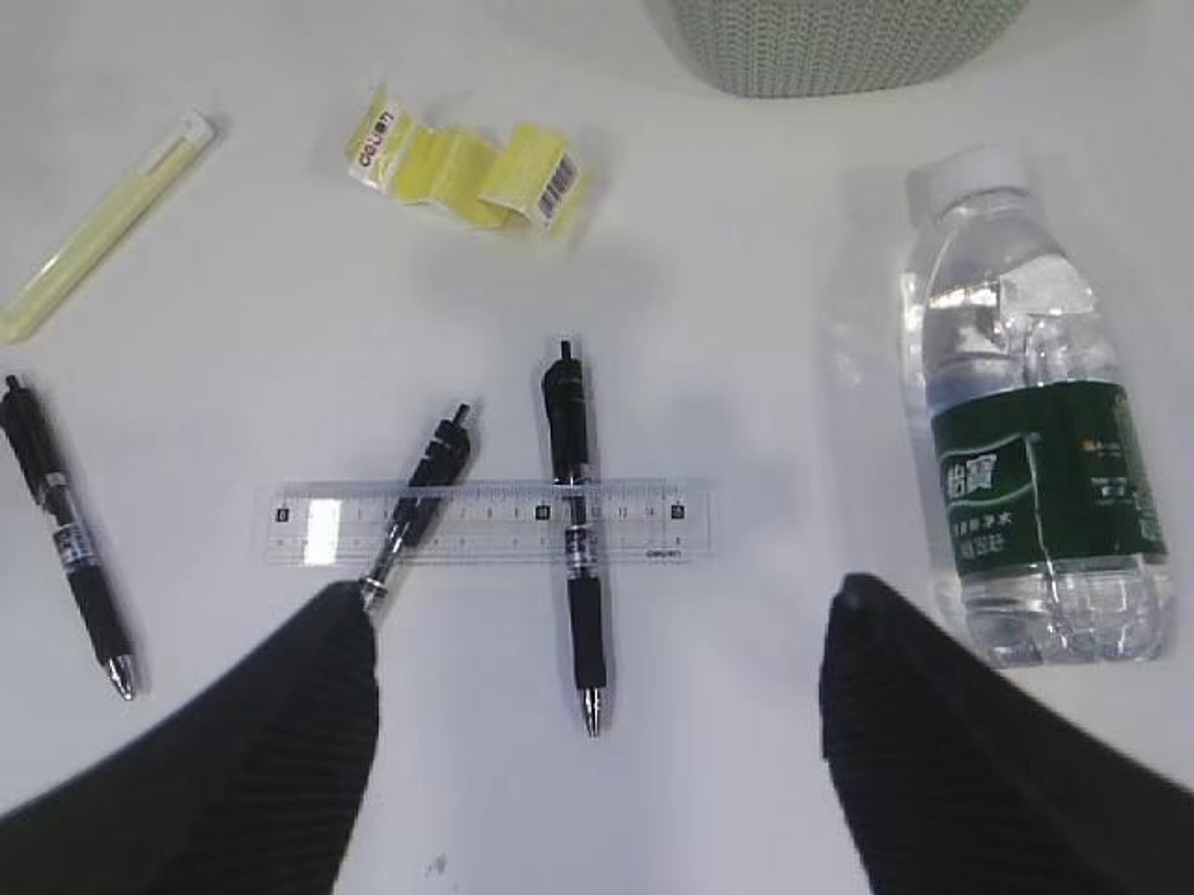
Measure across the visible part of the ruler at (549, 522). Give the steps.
True span ≈ 17.8 cm
Edges: (260, 526), (713, 521)
Span in the image = √((713 - 260)² + (526 - 521)²) = 453 px
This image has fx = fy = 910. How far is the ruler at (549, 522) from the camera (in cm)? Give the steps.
Distance from the camera = focal length · true span / span in the image = 910 · 17.8 / 453 = 35.8 cm
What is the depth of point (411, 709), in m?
0.337
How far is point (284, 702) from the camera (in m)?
0.088
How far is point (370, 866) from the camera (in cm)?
32.4
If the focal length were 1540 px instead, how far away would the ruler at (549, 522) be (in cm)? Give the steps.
Distance from the camera = focal length · true span / span in the image = 1540 · 17.8 / 453 = 60.5 cm
